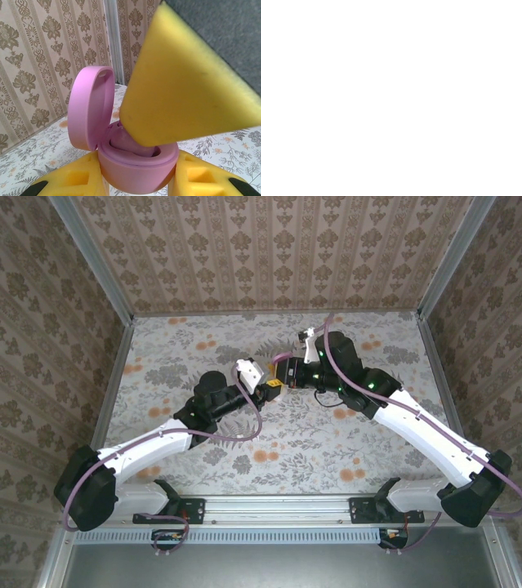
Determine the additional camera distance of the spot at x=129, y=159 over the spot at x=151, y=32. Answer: approx. 1.1 inches
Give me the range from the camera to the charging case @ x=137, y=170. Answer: approx. 2.6 inches
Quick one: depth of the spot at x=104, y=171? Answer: approx. 2.9 inches
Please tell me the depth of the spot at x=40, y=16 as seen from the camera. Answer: approx. 20.4 inches
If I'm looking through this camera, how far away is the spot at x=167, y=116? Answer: approx. 1.8 inches
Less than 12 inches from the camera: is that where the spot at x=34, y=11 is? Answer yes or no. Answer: no
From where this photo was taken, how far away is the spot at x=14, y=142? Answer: approx. 21.0 inches
